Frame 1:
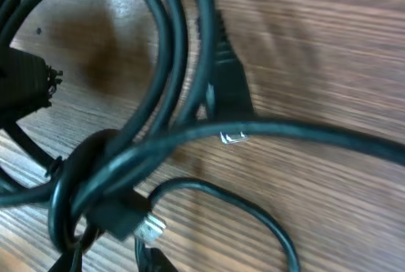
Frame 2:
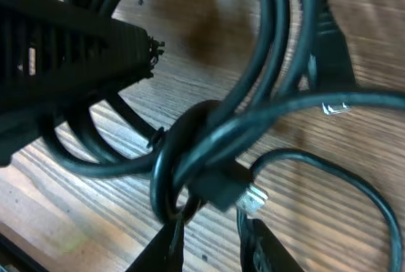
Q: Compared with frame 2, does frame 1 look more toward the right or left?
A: Right
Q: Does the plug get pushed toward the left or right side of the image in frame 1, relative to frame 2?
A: Left
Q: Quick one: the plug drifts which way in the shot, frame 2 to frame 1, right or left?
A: Left
